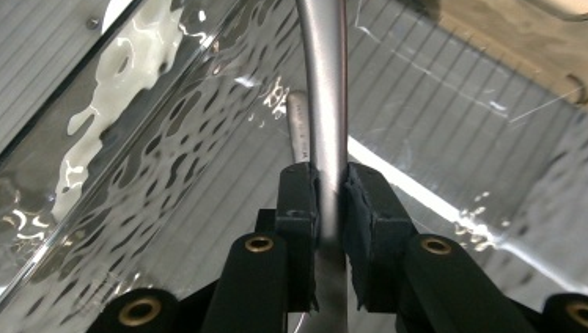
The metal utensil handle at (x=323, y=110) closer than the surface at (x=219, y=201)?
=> yes
